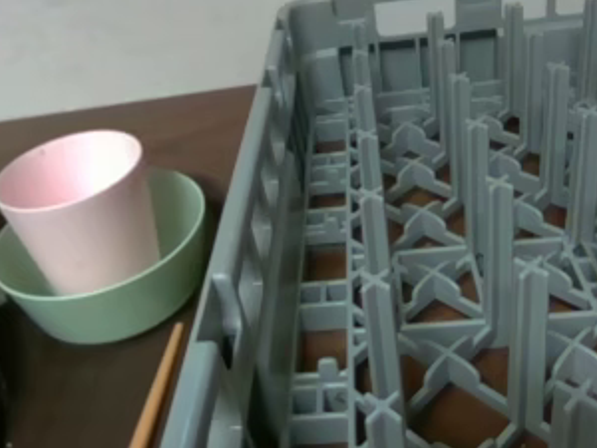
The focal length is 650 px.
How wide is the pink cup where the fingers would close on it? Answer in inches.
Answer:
2.6 in
